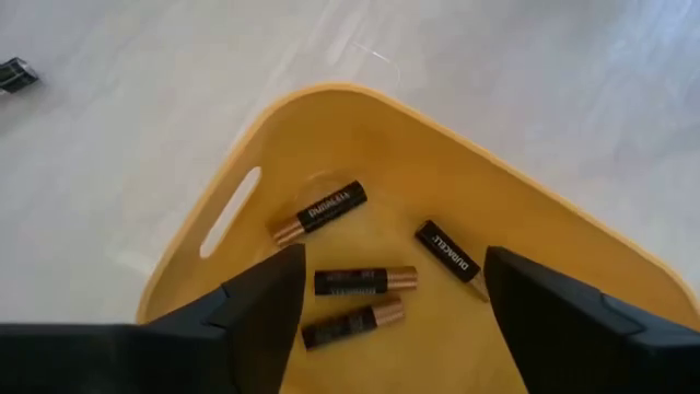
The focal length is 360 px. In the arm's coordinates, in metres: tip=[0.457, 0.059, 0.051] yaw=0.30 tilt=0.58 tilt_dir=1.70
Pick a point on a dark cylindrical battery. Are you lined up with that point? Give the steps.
Dark cylindrical battery: at (365, 280)
Where the gripper would land: (366, 267)
Gap right in the picture ≈ -0.001 m
Gap up in the picture ≈ -0.006 m
Picture right, in the arm's axes = (cos(yaw), sin(yaw)) = (cos(0.30), sin(0.30)) = (0.955, 0.296)
Picture up, in the arm's axes = (-sin(yaw), cos(yaw)) = (-0.296, 0.955)
Move = gap right × picture right + gap up × picture up = -0.001 × (0.955, 0.296) + (-0.006) × (-0.296, 0.955) = (0.001, -0.006) m
Goal = tip + move = (0.457, 0.059) + (0.001, -0.006) = (0.458, 0.053) m
Distance to move = √(0.001² + (-0.006)²) = 0.006 m
Lined up (within 0.02 m)? 0.006 < 0.02, so yes
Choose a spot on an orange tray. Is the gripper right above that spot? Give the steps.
Orange tray: at (336, 135)
Where the gripper would land: (366, 267)
Gap right in the picture ≈ -0.015 m
Gap up in the picture ≈ 0.046 m
Picture right, in the arm's axes = (cos(yaw), sin(yaw)) = (cos(0.30), sin(0.30)) = (0.955, 0.296)
Picture up, in the arm's axes = (-sin(yaw), cos(yaw)) = (-0.296, 0.955)
Move = gap right × picture right + gap up × picture up = -0.015 × (0.955, 0.296) + 0.046 × (-0.296, 0.955) = (-0.028, 0.039) m
Goal = tip + move = (0.457, 0.059) + (-0.028, 0.039) = (0.429, 0.098) m
Distance to move = √((-0.028)² + 0.039²) = 0.048 m
Lined up (within 0.02 m)? 0.048 ≥ 0.02, so no
